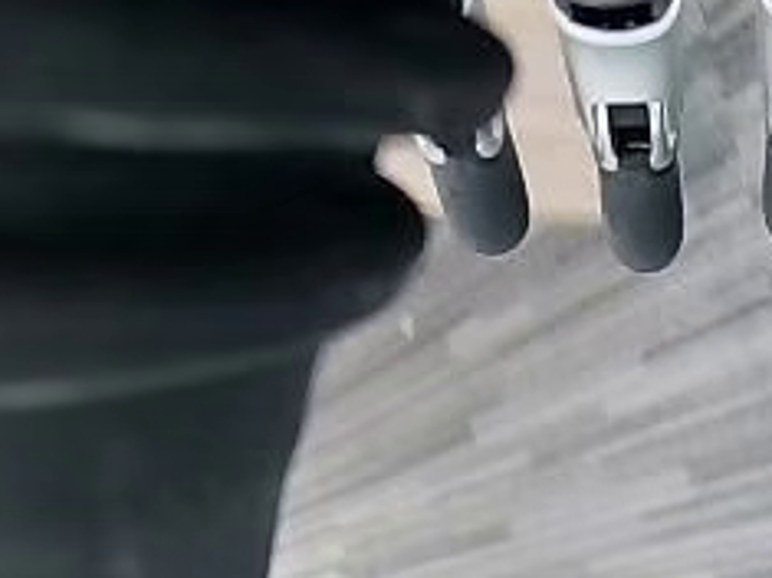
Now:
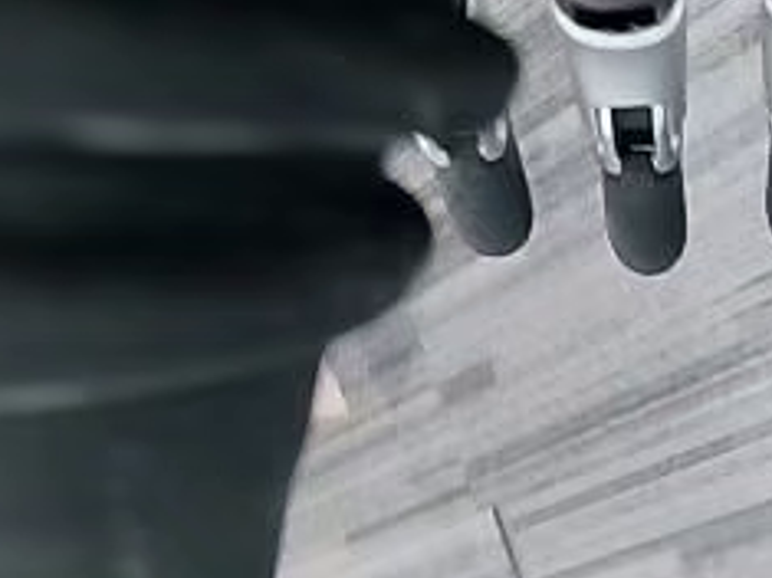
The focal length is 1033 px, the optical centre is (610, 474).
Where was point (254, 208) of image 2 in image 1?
on the gripper
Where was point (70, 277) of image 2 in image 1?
on the gripper
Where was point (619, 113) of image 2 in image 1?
on the gripper
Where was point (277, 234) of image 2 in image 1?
on the gripper
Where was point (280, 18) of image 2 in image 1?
on the gripper
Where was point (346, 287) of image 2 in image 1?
on the gripper
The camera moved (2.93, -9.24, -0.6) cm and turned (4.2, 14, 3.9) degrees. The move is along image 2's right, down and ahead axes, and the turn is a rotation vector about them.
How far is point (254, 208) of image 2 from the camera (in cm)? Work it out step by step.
In image 1: it moves with the camera, so can't triangulate
Estimated depth ~ 6.7 cm
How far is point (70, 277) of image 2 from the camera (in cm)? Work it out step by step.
In image 1: it moves with the camera, so can't triangulate
Estimated depth ~ 6.2 cm
